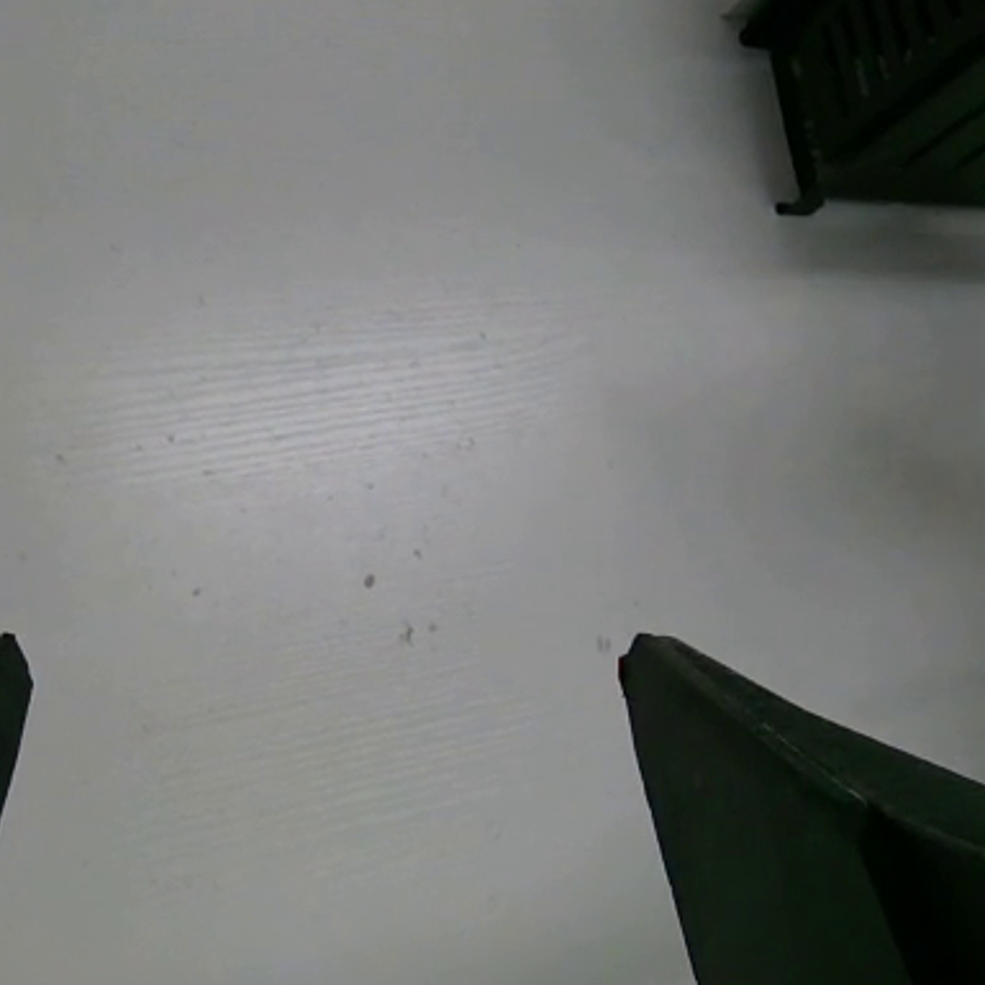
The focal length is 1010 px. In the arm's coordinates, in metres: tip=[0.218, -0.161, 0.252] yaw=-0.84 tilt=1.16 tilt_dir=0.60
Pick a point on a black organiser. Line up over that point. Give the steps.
Black organiser: at (958, 55)
Where the gripper would land: (170, 746)
Offset right in the picture ~ 0.301 m
Offset up in the picture ~ 0.276 m
Picture right, in the arm's axes = (cos(yaw), sin(yaw)) = (cos(-0.84), sin(-0.84)) = (0.667, -0.745)
Picture up, in the arm's axes = (-sin(yaw), cos(yaw)) = (0.745, 0.667)
Move = offset right * picture right + offset up * picture up = 0.301 * (0.667, -0.745) + 0.276 * (0.745, 0.667) = (0.406, -0.040) m
Target = tip + move = (0.218, -0.161) + (0.406, -0.040) = (0.624, -0.201) m
Distance to move = sqrt(0.406**2 + (-0.040)**2) = 0.408 m
Lined up to begin with (within 0.02 m)? 0.408 >= 0.02, so no
